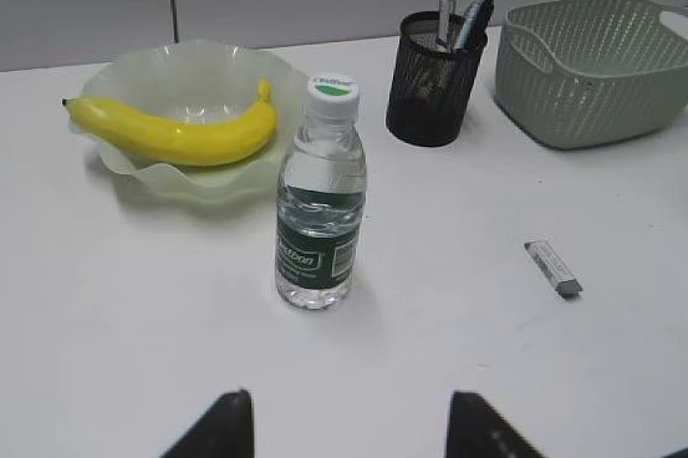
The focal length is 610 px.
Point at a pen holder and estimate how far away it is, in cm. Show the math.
Pixel: (433, 81)
Opposite edges: (395, 69), (470, 92)
Size in pixels = √((470 - 395)² + (92 - 69)²) = 78 px
True size ≈ 7.4 cm
Depth = focal length · true size / size in pixels = 610 · 7.4 / 78 = 57.9 cm
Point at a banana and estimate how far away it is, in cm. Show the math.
Pixel: (154, 137)
Opposite edges: (99, 135), (276, 119)
Size in pixels = √((276 - 99)² + (135 - 119)²) = 178 px
True size ≈ 15.6 cm
Depth = focal length · true size / size in pixels = 610 · 15.6 / 178 = 53.5 cm
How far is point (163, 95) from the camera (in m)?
0.590
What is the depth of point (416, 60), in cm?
55.8
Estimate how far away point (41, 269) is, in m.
0.457
